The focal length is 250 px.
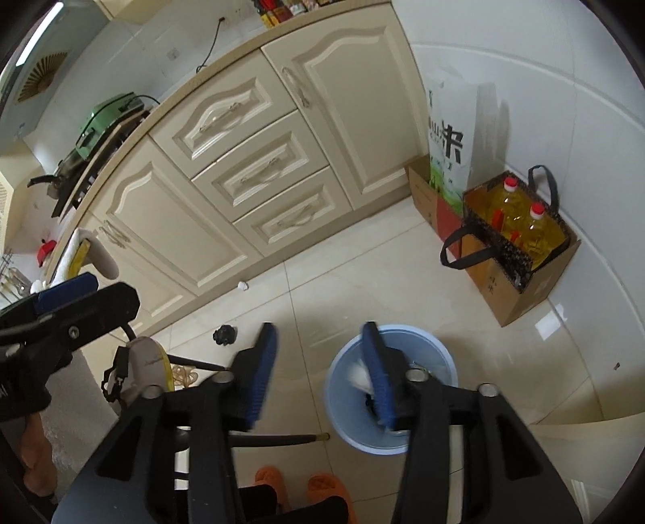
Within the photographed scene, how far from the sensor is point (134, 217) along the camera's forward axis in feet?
2.272

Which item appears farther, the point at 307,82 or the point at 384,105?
the point at 384,105

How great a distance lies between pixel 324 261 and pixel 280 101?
23.33 inches

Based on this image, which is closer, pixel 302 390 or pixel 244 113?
pixel 244 113

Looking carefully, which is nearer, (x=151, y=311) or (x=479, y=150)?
(x=479, y=150)

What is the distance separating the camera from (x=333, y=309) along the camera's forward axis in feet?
2.688

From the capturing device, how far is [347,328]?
0.759 m

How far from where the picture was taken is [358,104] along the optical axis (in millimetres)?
615

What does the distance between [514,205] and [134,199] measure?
1106mm

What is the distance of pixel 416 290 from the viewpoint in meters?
0.726

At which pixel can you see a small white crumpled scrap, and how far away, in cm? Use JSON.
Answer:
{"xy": [242, 286], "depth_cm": 105.5}

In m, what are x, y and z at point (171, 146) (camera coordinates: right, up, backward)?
(-0.420, 0.346, -0.574)

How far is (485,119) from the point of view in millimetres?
353

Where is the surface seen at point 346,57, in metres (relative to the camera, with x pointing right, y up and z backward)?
(0.082, 0.565, -0.499)

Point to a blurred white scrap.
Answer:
(360, 377)

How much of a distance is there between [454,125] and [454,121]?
0.036 ft

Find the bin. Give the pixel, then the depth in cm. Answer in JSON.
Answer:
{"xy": [343, 403], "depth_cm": 44.5}

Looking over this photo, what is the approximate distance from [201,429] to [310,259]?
3.082 ft

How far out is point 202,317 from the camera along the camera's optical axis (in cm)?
109.9

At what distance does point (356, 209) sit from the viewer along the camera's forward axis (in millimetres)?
915
